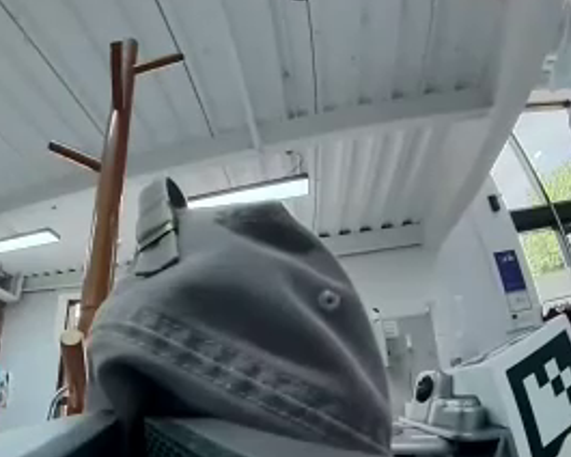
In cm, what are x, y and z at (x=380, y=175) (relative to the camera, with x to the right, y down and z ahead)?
(85.0, -46.1, 313.2)

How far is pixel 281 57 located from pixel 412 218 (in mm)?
2629

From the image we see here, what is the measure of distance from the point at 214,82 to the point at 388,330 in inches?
100.52

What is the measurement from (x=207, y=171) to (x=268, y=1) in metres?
1.399

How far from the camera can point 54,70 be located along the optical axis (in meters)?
1.494

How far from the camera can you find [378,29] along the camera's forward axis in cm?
188.8

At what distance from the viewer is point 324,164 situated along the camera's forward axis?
2868 millimetres

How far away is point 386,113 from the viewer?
2.364 m

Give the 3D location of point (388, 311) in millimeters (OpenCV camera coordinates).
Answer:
(1147, 865, 3744)

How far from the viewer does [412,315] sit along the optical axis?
321.3 cm

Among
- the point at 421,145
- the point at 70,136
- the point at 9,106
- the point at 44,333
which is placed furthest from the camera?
the point at 44,333

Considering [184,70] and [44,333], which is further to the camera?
[44,333]

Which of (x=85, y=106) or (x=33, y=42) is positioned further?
(x=85, y=106)

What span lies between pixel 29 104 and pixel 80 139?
18.14 inches

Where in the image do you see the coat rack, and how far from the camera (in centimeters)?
(108, 186), 33.4 centimeters

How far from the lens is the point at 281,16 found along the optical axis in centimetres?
168.7

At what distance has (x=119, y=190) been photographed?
1.124ft

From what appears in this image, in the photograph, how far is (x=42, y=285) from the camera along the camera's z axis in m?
3.568

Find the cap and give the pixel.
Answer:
[270, 315]
